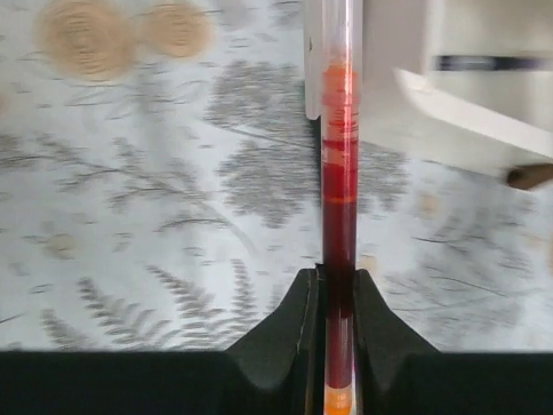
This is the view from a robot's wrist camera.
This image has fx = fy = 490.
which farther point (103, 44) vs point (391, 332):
Point (103, 44)
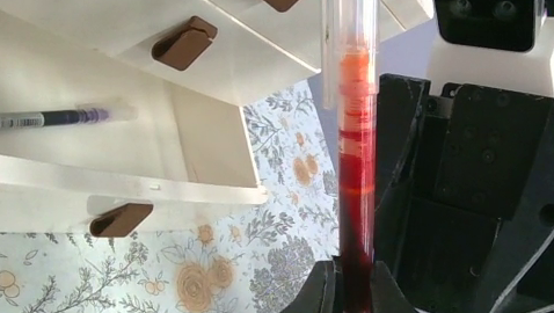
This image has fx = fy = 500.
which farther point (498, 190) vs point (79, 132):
Point (79, 132)
